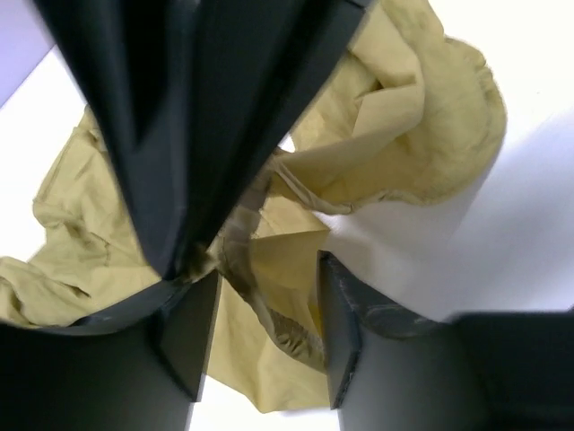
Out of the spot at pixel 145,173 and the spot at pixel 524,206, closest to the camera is the spot at pixel 145,173.
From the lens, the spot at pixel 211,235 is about 10cm away.
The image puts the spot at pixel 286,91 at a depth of 8cm.
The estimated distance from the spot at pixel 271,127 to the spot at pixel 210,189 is 2cm.
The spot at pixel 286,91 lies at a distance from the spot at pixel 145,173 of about 4cm.
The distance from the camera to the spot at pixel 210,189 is 8cm.
